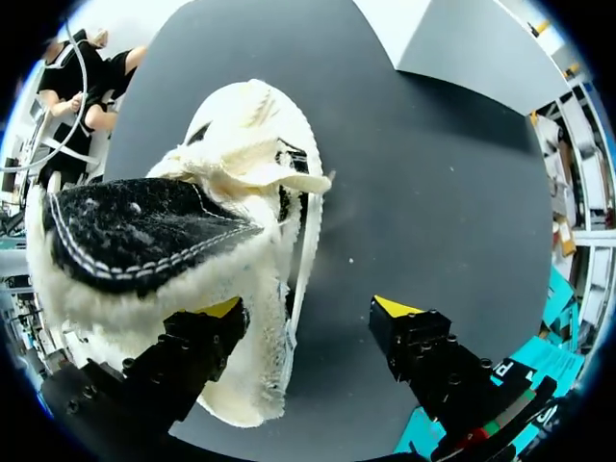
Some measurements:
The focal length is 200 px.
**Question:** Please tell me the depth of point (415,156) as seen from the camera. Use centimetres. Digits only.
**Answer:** 14.8

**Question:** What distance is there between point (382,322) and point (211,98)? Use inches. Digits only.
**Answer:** 8.6

